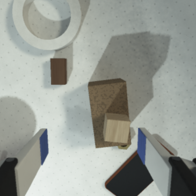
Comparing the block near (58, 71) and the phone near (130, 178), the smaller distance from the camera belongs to the block.
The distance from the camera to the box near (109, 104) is 0.267 m.
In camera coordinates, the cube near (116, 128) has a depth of 0.241 m.
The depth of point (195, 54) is 0.315 m.
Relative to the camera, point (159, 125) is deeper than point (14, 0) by 0.073 m.
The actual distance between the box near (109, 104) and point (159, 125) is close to 0.130 m.
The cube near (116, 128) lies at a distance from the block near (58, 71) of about 0.134 m.
